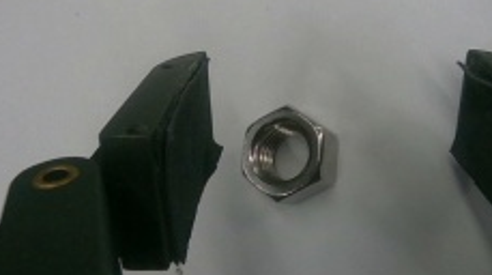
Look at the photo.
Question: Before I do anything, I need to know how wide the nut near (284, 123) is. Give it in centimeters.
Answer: about 2.2 cm

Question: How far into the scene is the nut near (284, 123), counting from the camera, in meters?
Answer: about 0.109 m

